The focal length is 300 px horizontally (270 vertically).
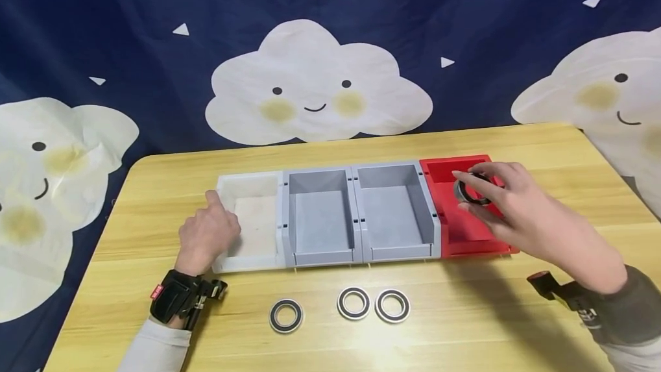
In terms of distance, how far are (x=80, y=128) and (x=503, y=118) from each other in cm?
86.5

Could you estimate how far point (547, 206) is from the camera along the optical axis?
31.7cm

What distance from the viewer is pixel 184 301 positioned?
39.2 cm

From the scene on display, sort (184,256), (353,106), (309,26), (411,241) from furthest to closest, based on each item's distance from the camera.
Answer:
(353,106)
(411,241)
(309,26)
(184,256)

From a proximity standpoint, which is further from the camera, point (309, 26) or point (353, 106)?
point (353, 106)

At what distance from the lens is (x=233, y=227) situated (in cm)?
49.0

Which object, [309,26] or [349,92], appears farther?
[349,92]

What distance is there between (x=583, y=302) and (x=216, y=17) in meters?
0.604

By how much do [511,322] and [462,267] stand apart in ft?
0.323

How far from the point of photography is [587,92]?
0.580 meters

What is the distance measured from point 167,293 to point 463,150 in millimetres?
580

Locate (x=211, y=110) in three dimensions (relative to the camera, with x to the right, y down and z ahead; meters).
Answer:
(-0.239, -0.167, 0.593)

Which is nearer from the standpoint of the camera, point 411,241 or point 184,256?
point 184,256

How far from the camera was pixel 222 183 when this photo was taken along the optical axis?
1.778 feet

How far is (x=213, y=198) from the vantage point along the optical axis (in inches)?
20.12

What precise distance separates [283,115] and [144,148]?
345mm

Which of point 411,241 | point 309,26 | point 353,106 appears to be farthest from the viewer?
point 353,106

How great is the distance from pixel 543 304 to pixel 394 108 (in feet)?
1.447

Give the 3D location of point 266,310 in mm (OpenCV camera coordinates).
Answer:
(-101, 214, 487)

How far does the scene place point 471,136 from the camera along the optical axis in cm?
67.7

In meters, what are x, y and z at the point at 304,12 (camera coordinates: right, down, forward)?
(-0.041, -0.298, 0.453)

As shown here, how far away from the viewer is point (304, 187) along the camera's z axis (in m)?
0.587

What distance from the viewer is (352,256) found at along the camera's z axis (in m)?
0.495
